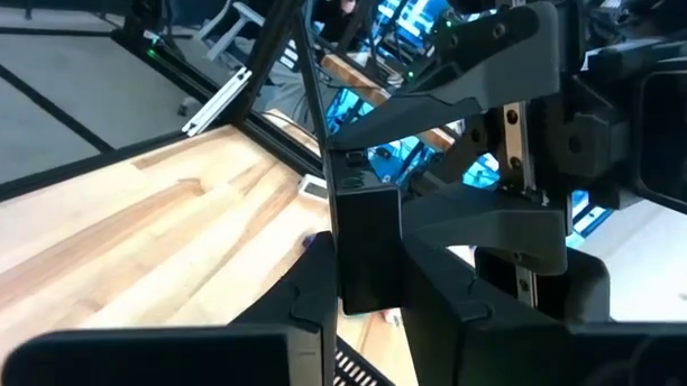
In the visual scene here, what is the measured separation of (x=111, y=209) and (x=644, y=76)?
1.469 feet

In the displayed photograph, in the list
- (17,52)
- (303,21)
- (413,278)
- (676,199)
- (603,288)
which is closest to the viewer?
(413,278)

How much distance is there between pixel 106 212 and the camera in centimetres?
38.3

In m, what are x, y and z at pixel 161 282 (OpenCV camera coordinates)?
(-0.180, 0.088, 0.356)

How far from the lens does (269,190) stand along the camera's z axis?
1.916 feet

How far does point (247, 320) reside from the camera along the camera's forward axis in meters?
0.059

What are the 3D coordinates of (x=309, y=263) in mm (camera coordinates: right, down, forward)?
(-8, 16, 83)

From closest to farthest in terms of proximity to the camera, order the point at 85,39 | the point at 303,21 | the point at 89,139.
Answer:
the point at 303,21
the point at 89,139
the point at 85,39

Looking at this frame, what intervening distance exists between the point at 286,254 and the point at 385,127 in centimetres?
38.9

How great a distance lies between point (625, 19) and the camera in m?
0.213

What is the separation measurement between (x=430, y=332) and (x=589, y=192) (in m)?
0.113

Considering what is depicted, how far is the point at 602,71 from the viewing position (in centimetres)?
13.3

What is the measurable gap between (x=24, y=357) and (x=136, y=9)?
0.806 meters

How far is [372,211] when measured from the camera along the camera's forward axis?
8.8cm

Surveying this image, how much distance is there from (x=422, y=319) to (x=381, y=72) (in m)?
1.901

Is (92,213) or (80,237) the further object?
(92,213)

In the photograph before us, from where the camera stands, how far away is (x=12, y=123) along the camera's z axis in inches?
60.03

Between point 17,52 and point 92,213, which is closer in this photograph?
point 92,213

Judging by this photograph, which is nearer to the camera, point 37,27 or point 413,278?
point 413,278

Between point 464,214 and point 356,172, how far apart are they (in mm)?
58

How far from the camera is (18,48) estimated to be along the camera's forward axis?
6.320 feet

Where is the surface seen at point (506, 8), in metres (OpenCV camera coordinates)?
(0.063, -0.071, 0.140)

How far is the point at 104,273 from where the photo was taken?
33.2 cm
